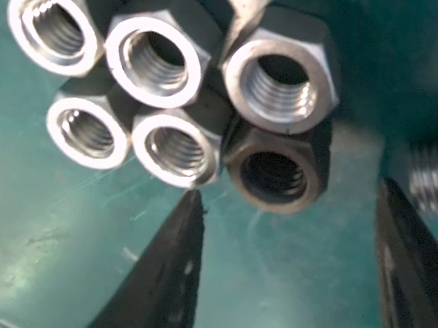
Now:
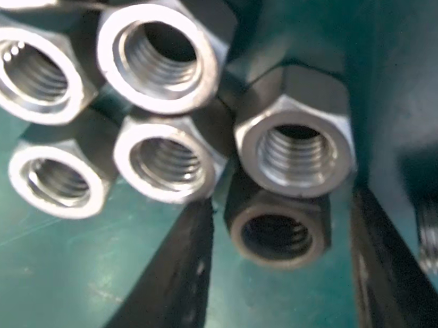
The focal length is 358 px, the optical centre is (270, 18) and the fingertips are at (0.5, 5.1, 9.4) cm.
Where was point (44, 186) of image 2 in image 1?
[75, 136]
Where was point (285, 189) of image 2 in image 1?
[273, 125]
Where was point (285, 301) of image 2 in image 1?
[304, 267]
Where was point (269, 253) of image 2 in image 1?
[270, 197]
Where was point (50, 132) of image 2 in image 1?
[75, 86]
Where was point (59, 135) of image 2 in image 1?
[88, 90]
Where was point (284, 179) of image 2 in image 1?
[272, 115]
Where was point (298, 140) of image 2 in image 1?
[285, 84]
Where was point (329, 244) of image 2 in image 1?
[326, 187]
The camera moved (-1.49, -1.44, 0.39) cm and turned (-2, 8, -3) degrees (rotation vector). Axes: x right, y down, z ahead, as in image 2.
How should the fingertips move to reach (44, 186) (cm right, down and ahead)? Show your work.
Match in image 1: (75, 136)
Lens distortion: small
With the camera's turn undone = (75, 136) rotated by (2, -8, 3) degrees = (1, 120)
Parallax in y = 120 - 186 = -66 px
Pixels from centre = 120 - 18 = 102 px
Depth = (focal length * move down - pixels from centre * move ahead) / parallax = (358 * (-1.44) - 102 * 0.39) / (-66) = (-515.52 - 39.78) / (-66) = -555.3 / (-66) = 8.4 cm
Right of the camera ~ -5.3 cm
Down from the camera ~ 3.7 cm
Offset = (right, down, depth) - fingertips = (-5.3, 3.7, 8.4) - (0.5, 5.1, 9.4) = (-5.8, -1.4, -1.0) cm
Between the fingers? no
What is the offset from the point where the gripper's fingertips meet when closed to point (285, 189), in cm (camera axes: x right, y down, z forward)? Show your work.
Match in image 1: (273, 125)
Lens distortion: small
With the camera's turn undone = (273, 125) rotated by (2, -8, 3) degrees = (218, 111)
Parallax in y = 111 - 189 = -78 px
Pixels from centre = 111 - 18 = 93 px
Depth = (focal length * move down - pixels from centre * move ahead) / parallax = (358 * (-1.44) - 93 * 0.39) / (-78) = (-515.52 - 36.27) / (-78) = -551.79 / (-78) = 7.1 cm
Right of the camera ~ 0.3 cm
Down from the camera ~ 3.2 cm
Offset = (right, down, depth) - fingertips = (0.3, 3.2, 7.1) - (0.5, 5.1, 9.4) = (-0.2, -1.9, -2.3) cm
Between the fingers? no
